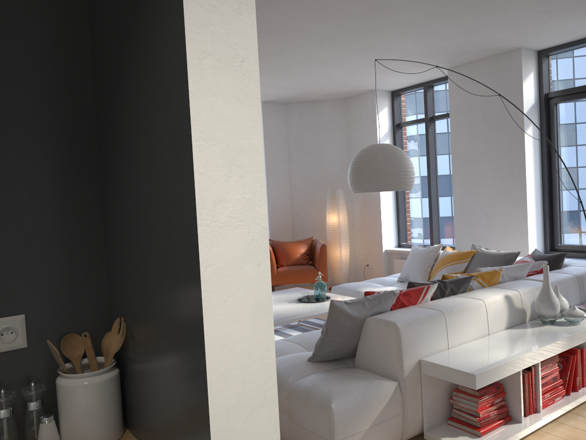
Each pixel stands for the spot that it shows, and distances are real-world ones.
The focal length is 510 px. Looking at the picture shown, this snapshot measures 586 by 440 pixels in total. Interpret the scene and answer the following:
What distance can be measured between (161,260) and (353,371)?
2103 mm

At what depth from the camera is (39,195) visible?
1.30m

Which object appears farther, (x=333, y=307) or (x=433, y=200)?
(x=433, y=200)

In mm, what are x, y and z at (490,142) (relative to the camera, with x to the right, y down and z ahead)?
(2375, -932, 6097)

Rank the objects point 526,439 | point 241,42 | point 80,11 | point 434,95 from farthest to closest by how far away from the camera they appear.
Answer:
point 434,95
point 526,439
point 80,11
point 241,42

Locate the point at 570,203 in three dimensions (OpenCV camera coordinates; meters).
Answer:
(3.19, -0.19, 5.85)

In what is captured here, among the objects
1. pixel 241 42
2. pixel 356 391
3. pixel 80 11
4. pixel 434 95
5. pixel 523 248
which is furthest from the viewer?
pixel 434 95

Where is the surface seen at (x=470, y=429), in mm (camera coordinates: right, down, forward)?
(995, 1174, 2842)

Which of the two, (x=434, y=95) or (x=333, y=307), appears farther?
(x=434, y=95)

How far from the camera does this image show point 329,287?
26.1 ft

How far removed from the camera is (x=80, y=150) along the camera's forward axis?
1360 millimetres

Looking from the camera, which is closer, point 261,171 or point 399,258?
point 261,171

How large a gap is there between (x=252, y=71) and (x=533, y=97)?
5.76 m

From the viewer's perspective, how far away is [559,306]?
134 inches

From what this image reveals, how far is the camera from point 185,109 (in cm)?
92

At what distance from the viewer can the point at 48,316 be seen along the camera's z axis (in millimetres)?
1315

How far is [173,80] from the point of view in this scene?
95cm

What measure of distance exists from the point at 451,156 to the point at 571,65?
1.87 m

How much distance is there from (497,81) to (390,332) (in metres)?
4.28

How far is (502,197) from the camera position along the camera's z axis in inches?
237

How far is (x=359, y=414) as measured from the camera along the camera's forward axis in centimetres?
260

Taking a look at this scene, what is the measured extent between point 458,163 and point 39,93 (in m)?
5.89

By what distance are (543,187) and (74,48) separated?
580 cm
